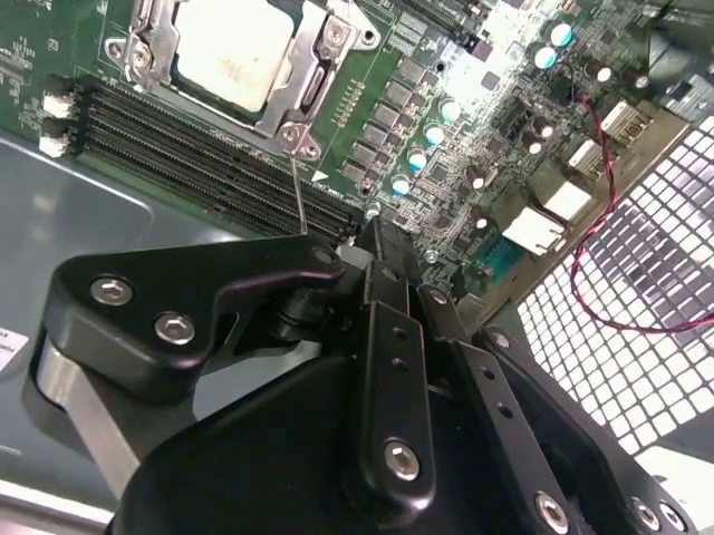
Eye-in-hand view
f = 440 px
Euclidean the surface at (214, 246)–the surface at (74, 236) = 0.137 m
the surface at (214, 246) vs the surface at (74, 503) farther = the surface at (74, 503)
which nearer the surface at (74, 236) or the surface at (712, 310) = the surface at (712, 310)
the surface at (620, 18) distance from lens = 0.174 m
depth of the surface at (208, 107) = 0.199 m
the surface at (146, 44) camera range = 0.184 m
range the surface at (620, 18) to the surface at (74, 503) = 0.249 m
